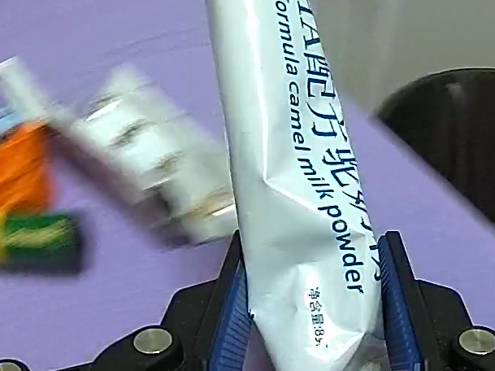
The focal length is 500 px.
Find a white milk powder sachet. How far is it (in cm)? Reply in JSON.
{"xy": [301, 209], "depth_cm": 10.0}
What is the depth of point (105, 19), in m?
0.325
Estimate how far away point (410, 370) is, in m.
0.074
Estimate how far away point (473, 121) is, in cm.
46.1
